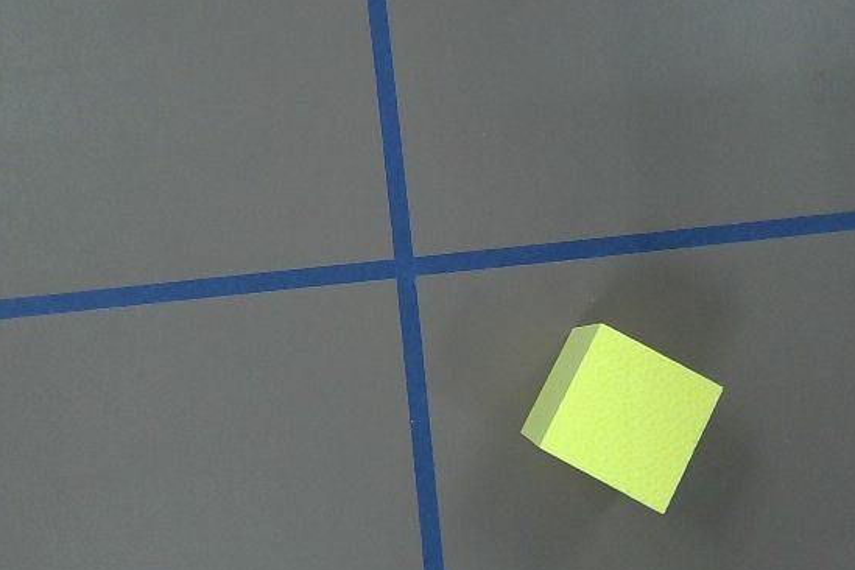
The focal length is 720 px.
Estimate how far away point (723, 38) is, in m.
0.390
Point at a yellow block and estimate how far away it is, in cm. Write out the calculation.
Pixel: (623, 416)
Endpoints: (549, 375), (693, 451)
Size in the image = sqrt((693 - 549)^2 + (451 - 375)^2) = 163 px
Physical size: about 7.5 cm
Depth = focal length * physical size / size in the image = 720 * 7.5 / 163 = 33.1 cm
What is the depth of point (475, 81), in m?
0.384
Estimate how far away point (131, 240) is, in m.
0.371
